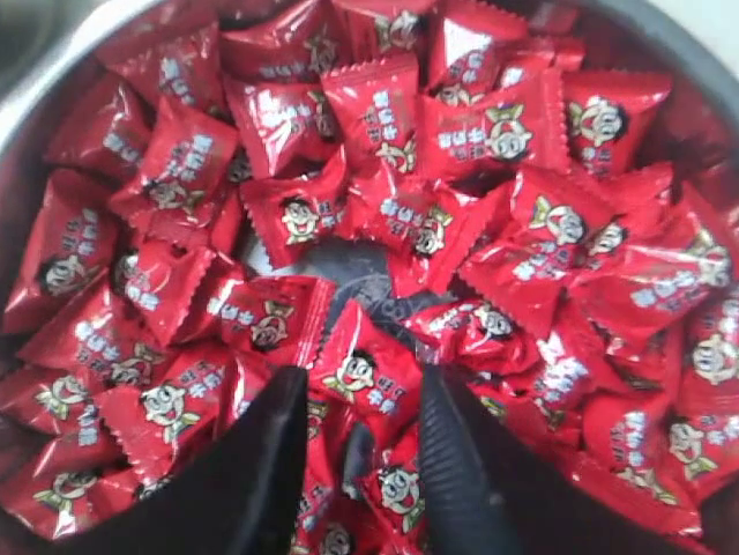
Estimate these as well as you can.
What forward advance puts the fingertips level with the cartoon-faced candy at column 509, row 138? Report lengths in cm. About 5.6cm
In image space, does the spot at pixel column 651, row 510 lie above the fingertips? No
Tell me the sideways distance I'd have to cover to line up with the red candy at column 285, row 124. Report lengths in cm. 2.2cm left
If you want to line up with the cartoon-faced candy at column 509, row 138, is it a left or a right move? Right
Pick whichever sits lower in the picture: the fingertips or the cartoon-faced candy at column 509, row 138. The fingertips
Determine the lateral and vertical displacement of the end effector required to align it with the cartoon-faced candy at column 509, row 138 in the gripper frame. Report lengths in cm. 4.0cm right, 4.7cm up
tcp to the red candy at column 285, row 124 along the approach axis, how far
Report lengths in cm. About 6.2cm
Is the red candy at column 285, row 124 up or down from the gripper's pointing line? Up
